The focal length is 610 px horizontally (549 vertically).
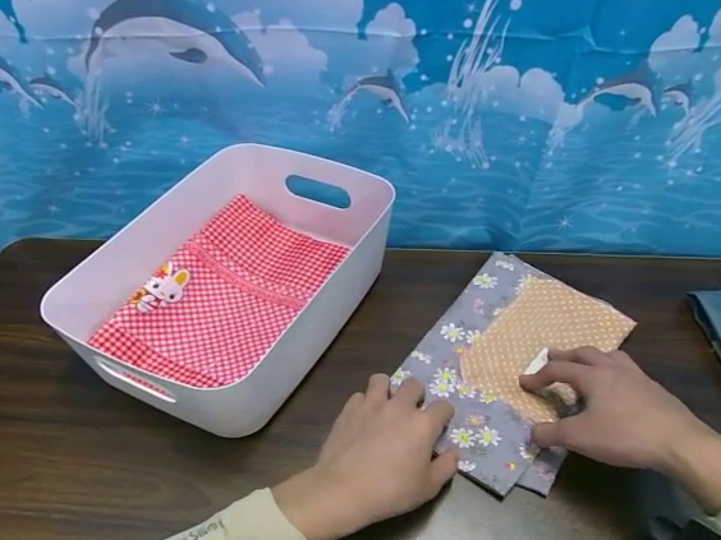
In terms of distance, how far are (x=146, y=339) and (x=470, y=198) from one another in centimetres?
37.9

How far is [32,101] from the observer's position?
0.582 meters

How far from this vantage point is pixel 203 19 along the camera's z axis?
0.535m

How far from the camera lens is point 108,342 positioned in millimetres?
546

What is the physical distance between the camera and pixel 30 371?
58.4 cm

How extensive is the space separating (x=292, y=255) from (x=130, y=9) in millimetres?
301

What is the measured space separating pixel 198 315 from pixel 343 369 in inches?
6.26

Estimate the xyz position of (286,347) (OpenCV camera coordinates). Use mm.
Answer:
(-60, 69, 483)

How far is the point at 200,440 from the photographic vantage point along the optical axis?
0.525 meters

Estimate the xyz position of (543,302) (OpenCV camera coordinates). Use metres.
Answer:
(0.179, 0.036, 0.605)

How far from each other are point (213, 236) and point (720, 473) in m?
0.502

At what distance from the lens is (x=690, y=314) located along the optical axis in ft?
2.088

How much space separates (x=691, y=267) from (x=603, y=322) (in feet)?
0.561

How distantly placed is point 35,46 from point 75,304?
25.8 cm

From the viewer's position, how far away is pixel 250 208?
684 mm

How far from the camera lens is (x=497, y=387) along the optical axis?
546 mm

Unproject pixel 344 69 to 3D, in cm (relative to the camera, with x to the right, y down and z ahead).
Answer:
(-1.6, -20.6, 57.5)

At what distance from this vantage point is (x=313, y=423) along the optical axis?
524mm
